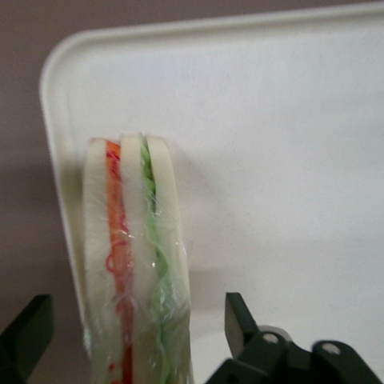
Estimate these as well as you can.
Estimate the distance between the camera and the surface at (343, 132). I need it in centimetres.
20.0 centimeters
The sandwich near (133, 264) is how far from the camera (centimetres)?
14.1 centimeters
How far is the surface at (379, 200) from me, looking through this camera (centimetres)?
20.9 centimeters
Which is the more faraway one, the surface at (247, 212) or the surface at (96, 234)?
the surface at (247, 212)
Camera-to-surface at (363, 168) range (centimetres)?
20.5 centimeters
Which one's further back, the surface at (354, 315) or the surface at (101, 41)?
the surface at (354, 315)
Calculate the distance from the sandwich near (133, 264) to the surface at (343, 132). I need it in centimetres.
15.4 centimeters
